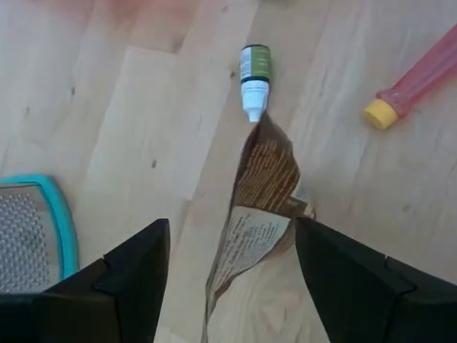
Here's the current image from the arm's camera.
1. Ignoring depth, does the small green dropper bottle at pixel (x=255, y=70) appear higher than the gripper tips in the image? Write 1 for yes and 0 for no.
1
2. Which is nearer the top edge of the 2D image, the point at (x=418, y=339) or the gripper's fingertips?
the gripper's fingertips
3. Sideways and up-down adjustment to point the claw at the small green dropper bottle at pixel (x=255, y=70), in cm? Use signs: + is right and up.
[+2.3, +5.1]
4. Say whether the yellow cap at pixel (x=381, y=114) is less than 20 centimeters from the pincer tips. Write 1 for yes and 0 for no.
1
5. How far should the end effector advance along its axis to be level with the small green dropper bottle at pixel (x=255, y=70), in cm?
10.7
